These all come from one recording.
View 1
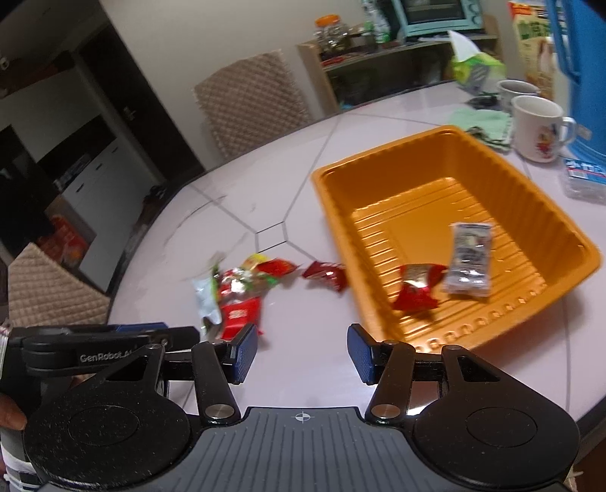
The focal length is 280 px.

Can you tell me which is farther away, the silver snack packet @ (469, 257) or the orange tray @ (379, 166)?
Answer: the orange tray
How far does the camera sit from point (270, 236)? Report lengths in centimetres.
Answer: 41.0 centimetres
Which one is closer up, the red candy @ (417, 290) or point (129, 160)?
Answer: the red candy @ (417, 290)
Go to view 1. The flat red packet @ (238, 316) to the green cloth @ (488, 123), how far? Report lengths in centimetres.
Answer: 48.2 centimetres
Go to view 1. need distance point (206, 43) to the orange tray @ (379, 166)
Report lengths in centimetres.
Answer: 128.3 centimetres
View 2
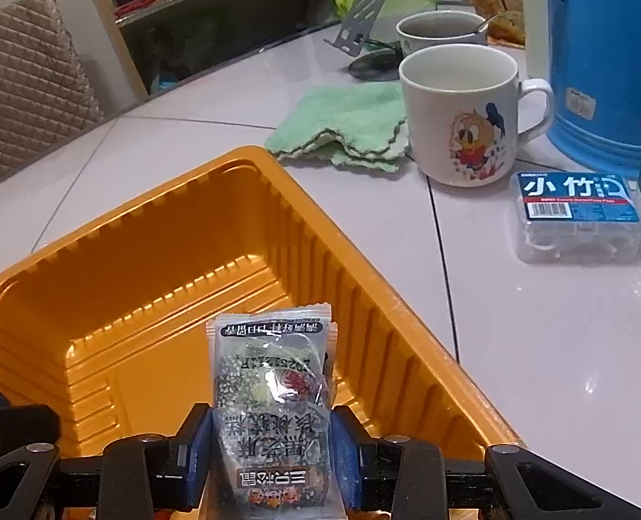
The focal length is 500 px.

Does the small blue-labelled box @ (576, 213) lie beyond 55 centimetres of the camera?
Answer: no
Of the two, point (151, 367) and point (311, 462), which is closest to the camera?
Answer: point (311, 462)
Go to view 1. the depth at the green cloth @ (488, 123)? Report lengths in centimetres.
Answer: 35.7 centimetres
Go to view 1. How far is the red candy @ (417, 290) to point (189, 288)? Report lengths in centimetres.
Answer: 32.4 centimetres
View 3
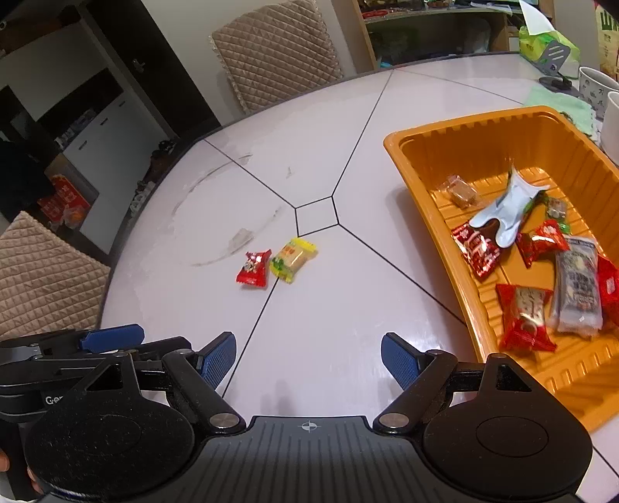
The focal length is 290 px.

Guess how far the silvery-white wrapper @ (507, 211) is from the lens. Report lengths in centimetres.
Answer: 20.0 centimetres
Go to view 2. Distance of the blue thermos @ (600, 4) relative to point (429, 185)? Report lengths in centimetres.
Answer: 18.8 centimetres
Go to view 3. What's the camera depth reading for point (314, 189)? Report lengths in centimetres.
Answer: 33.9 centimetres
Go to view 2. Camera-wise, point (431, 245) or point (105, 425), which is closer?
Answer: point (105, 425)
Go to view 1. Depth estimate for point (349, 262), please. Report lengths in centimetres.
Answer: 23.4 centimetres
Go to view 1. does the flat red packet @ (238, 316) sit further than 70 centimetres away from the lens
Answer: no
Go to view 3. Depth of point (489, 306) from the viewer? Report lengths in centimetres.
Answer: 19.3 centimetres
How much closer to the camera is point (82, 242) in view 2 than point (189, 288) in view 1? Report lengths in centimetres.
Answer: 10.9 centimetres
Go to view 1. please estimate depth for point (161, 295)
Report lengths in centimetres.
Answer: 42.6 centimetres
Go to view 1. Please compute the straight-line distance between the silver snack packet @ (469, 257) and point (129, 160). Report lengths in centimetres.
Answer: 325.4 centimetres
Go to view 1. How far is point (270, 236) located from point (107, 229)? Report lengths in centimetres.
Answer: 235.2 centimetres
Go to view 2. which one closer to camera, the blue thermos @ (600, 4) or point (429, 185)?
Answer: the blue thermos @ (600, 4)
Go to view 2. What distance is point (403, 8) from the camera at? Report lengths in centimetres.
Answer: 50.7 centimetres
